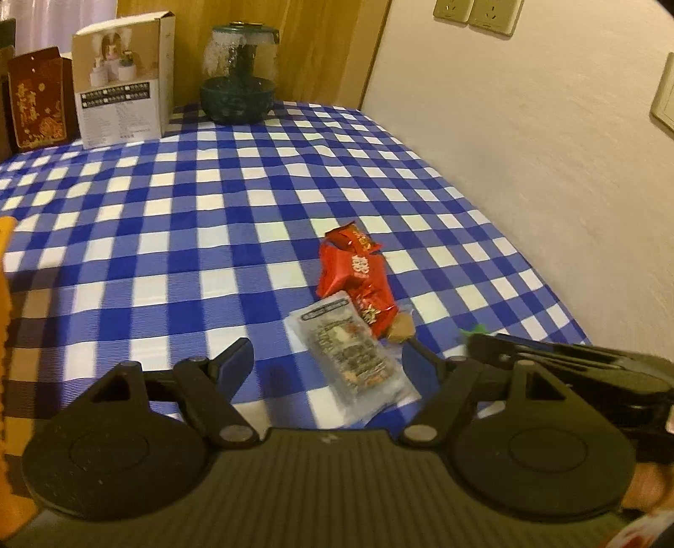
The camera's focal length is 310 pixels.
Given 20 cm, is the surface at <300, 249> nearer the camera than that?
no

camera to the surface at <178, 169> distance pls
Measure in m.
0.332 m

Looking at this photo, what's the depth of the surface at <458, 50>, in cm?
36.9 cm

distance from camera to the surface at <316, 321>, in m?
0.203 m

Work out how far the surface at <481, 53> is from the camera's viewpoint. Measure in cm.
33.4 cm

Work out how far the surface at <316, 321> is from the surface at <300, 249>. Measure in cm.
9.0 cm

